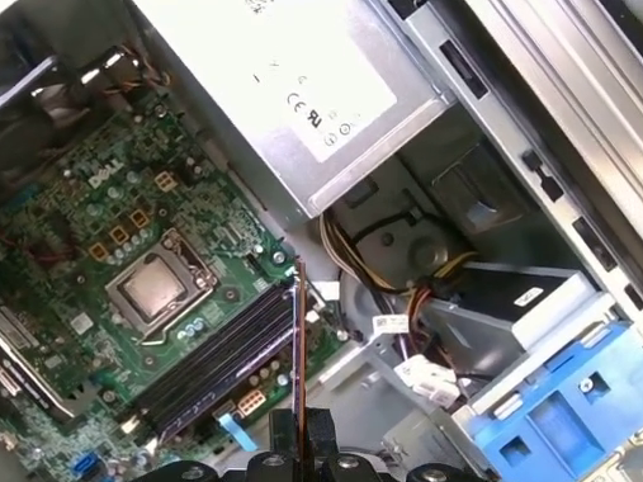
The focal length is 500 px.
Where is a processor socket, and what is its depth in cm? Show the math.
Position in the image: (170, 280)
Edges: (123, 316), (198, 255)
Apparent span = √((198 − 123)² + (316 − 255)²) = 97 px
Physical span ≈ 6.7 cm
Depth = focal length × physical span / apparent span = 500 × 6.7 / 97 = 34.5 cm
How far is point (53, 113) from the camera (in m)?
0.252
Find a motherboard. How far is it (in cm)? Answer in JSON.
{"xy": [108, 313], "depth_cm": 35.6}
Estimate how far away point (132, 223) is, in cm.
35.2
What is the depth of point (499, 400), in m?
0.219
